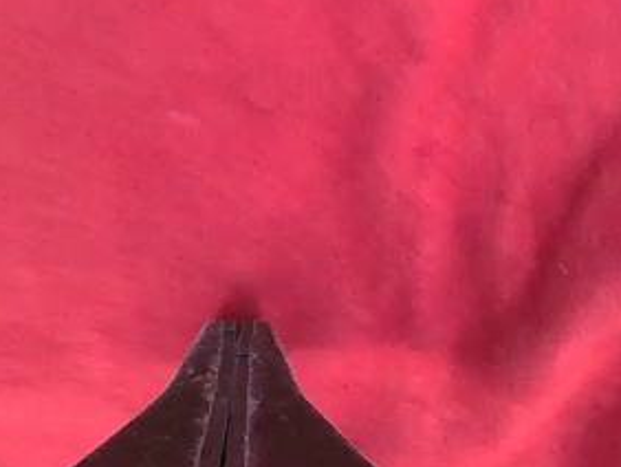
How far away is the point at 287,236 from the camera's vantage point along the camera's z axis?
0.141 m

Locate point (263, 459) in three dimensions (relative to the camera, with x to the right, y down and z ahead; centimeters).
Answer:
(-0.5, 2.3, 8.7)

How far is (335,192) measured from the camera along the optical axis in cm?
13.5

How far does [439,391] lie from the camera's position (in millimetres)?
164

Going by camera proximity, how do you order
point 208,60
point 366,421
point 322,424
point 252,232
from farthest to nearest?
1. point 366,421
2. point 252,232
3. point 208,60
4. point 322,424

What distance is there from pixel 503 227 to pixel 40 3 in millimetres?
78

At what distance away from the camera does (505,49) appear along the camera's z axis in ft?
0.395

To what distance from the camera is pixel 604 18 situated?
4.60 inches

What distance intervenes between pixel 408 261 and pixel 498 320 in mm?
21

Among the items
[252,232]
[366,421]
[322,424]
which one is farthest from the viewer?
[366,421]

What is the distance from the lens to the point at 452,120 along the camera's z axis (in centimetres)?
12.7

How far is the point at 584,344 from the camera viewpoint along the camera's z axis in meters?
0.152

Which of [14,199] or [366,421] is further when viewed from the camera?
[366,421]

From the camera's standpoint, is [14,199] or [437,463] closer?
[14,199]

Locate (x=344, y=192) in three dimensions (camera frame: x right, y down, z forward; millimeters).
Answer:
(5, -6, 135)

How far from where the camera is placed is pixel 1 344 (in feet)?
0.505

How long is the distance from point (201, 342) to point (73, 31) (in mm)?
50

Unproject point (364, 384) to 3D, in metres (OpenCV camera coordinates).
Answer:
(0.010, 0.028, 0.164)

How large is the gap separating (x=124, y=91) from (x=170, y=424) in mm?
50

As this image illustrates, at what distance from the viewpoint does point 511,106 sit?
0.410 feet

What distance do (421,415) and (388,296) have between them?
3.1 centimetres

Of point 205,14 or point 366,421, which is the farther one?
point 366,421

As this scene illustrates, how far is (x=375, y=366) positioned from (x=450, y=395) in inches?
0.61
